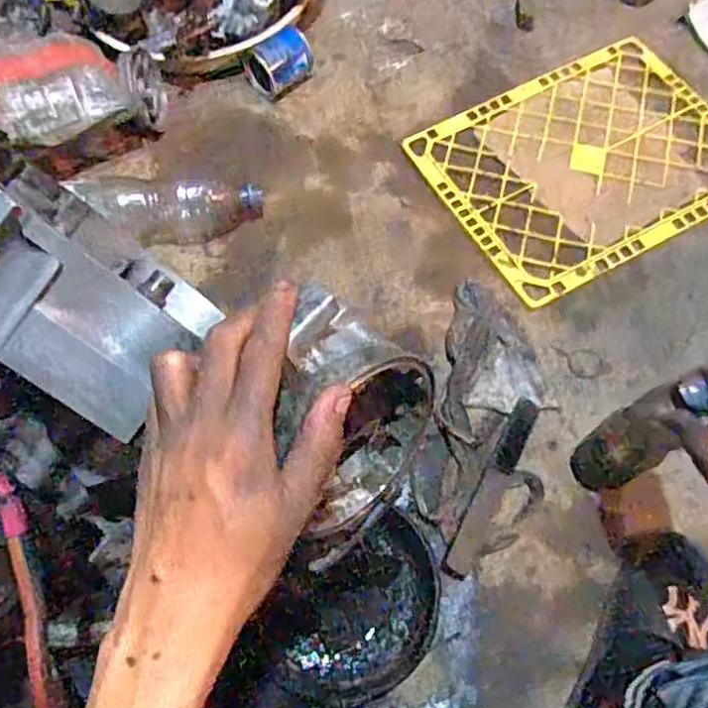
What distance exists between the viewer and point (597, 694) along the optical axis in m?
0.643

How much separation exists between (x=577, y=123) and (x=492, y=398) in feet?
1.508

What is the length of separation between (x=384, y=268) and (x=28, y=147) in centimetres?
48.6

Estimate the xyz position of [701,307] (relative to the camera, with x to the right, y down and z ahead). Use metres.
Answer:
(0.454, -0.059, 0.878)

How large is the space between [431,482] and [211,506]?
505mm

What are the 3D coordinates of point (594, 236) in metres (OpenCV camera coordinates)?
(0.324, -0.157, 0.909)

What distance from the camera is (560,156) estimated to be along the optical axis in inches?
38.09

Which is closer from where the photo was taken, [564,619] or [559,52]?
[564,619]

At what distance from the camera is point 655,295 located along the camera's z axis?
2.910 feet

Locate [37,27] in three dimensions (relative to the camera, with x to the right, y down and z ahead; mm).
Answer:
(-486, -499, 1031)

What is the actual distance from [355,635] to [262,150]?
68.4 cm

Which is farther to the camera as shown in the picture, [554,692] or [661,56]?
[661,56]

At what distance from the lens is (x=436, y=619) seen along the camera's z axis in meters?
0.693

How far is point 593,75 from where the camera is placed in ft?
3.355

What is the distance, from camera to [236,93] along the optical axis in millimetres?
1030

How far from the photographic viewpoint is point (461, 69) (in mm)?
1052

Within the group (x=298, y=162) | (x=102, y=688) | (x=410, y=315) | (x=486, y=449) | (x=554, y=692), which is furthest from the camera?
(x=298, y=162)

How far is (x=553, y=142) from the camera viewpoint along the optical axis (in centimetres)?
97.6

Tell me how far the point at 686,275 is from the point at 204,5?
797 millimetres

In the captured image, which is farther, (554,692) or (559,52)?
(559,52)

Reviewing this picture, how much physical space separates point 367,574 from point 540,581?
0.193 m

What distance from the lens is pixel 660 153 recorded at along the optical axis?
0.968 meters

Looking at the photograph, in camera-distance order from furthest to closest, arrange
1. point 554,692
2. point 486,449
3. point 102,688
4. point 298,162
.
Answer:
1. point 298,162
2. point 486,449
3. point 554,692
4. point 102,688
